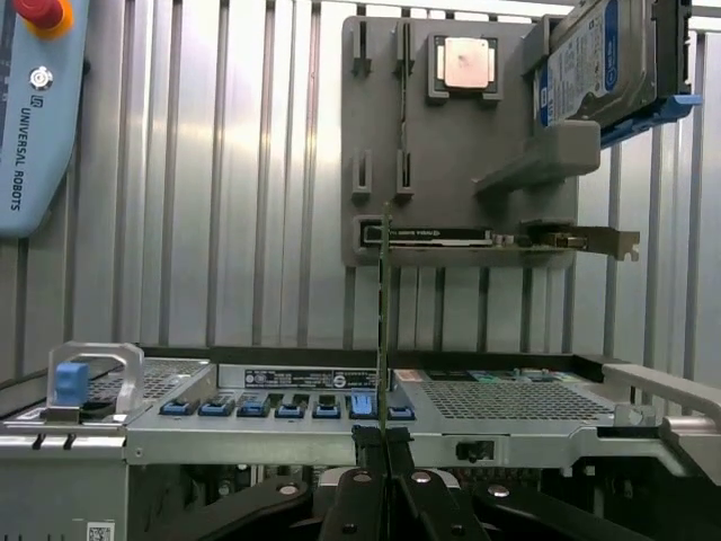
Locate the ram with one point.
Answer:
(383, 317)

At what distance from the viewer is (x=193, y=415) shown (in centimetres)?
23.7

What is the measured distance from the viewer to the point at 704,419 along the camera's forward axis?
0.802 ft

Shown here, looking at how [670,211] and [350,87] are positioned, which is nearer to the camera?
[350,87]

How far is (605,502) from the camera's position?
0.371 metres

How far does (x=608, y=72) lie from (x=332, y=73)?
21.6 cm

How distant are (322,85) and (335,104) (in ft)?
0.066

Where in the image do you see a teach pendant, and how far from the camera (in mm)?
(34, 114), 339 mm

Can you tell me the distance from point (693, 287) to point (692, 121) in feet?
0.514

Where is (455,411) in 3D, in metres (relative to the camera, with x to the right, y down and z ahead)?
(0.057, 0.081, 0.262)

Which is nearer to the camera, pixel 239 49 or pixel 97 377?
pixel 97 377

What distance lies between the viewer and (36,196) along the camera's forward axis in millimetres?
340

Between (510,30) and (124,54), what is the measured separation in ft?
1.109

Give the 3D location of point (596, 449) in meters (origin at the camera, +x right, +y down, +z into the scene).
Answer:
(0.132, 0.097, 0.245)

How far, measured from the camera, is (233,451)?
0.710ft

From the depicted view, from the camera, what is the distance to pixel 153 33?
1.238 feet

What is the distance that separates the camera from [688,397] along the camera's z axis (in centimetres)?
26.1

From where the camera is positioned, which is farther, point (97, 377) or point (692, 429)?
point (97, 377)

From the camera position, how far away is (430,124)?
385 mm
